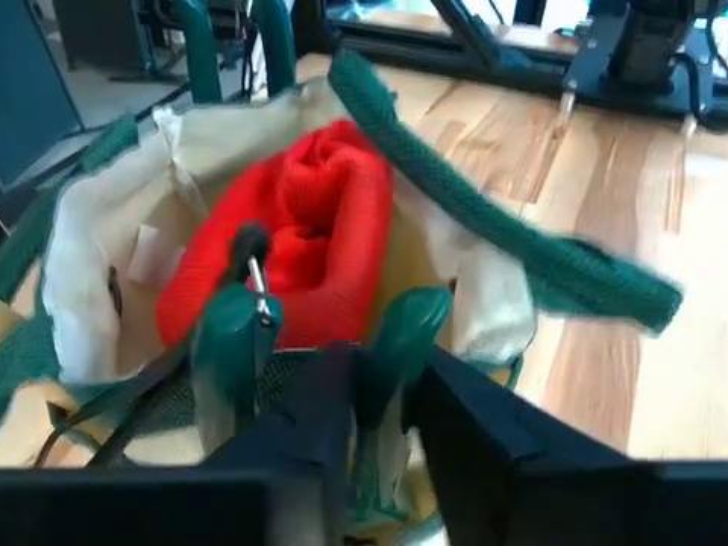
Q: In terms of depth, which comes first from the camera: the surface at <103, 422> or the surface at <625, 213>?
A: the surface at <103, 422>
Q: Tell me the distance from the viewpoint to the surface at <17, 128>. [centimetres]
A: 184.5 centimeters
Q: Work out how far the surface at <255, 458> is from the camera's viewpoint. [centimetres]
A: 5.8 centimeters
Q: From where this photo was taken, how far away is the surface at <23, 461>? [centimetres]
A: 24.3 centimeters
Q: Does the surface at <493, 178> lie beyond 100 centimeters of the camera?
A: no
